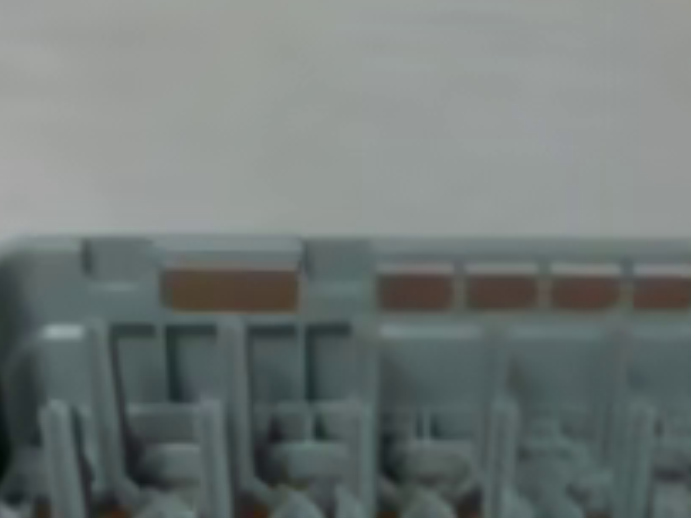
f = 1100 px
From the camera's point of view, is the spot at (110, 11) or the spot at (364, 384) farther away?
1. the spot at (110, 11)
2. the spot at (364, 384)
1. the spot at (110, 11)
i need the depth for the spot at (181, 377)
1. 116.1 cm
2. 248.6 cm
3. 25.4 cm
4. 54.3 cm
4. 54.3 cm
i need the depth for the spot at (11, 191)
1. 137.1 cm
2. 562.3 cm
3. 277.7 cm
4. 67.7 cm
4. 67.7 cm
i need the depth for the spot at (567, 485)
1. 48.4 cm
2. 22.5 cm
1. 48.4 cm
